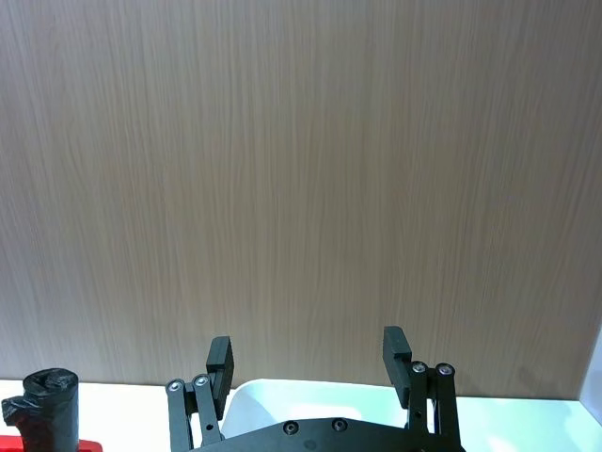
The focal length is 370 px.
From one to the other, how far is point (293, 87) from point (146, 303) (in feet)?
1.15

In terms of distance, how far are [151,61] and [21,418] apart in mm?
369

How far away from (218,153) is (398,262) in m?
0.26

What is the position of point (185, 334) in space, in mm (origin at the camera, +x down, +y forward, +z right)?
(155, 529, -162)

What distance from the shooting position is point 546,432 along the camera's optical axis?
0.49m

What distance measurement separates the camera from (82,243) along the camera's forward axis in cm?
48.9

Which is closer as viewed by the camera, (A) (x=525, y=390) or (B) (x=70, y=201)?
(B) (x=70, y=201)

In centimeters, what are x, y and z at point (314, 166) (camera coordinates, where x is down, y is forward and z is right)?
(-7.2, 44.1, 1.8)

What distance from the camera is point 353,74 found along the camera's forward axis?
0.41 metres

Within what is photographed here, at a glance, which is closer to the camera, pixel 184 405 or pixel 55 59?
pixel 184 405

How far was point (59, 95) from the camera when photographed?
1.403ft

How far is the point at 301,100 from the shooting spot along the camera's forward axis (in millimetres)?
417

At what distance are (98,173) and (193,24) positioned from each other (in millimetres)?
212

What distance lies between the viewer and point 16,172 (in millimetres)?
461

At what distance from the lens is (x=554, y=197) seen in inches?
17.38

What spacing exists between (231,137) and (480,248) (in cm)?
33.6

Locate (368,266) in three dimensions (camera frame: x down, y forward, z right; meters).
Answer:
(0.052, 0.481, 0.089)

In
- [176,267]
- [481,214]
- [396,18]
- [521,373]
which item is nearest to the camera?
[396,18]

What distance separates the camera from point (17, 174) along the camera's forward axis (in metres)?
0.46

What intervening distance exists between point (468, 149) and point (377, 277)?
19.1 centimetres

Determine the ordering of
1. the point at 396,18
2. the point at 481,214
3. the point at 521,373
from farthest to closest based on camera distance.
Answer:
the point at 521,373, the point at 481,214, the point at 396,18

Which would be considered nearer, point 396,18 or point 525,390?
point 396,18

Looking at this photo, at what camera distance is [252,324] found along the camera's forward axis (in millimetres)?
518
